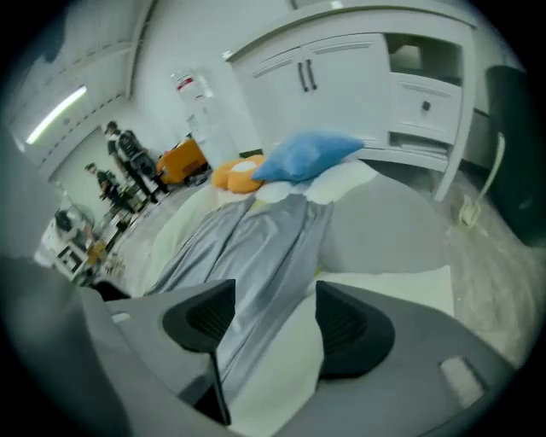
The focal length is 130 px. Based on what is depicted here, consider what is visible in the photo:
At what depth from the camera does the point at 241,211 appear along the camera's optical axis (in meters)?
0.303

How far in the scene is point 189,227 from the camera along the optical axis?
40.2cm

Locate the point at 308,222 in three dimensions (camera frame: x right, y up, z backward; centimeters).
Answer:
(7.4, -0.6, -26.5)

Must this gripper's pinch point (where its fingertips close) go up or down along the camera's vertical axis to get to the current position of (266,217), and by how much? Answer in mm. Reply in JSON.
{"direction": "up", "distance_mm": 58}

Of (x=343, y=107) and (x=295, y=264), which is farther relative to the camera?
(x=343, y=107)

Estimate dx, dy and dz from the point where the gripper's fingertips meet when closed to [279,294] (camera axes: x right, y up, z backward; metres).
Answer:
(0.016, -0.051, -0.057)

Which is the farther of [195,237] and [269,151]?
[269,151]

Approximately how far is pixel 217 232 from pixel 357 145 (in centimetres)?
43.3

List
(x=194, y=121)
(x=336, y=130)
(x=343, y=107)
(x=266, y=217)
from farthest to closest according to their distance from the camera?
(x=194, y=121)
(x=336, y=130)
(x=343, y=107)
(x=266, y=217)

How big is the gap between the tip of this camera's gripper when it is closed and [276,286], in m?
0.083

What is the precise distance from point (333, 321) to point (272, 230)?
0.637 feet

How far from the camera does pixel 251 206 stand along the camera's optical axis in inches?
12.91

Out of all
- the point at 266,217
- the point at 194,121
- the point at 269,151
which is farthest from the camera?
the point at 194,121

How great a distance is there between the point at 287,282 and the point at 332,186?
282 millimetres

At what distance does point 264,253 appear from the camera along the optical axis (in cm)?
21.3

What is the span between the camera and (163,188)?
1.855m

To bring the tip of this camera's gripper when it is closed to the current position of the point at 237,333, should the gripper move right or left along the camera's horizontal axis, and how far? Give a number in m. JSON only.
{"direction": "left", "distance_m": 0.042}

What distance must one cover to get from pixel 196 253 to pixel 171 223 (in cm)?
33.1

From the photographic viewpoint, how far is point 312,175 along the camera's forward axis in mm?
357

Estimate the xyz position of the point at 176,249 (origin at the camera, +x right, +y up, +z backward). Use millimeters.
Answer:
(-301, -93, -341)

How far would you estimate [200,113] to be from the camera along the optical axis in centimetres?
96.9

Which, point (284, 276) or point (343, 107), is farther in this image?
point (343, 107)

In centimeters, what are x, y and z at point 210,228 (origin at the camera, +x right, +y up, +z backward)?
(-15.0, -2.1, -28.9)

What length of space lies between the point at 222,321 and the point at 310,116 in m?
0.653

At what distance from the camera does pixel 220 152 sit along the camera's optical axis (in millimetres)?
1278

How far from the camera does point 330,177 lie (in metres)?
0.355

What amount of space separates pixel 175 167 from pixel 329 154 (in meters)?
1.786
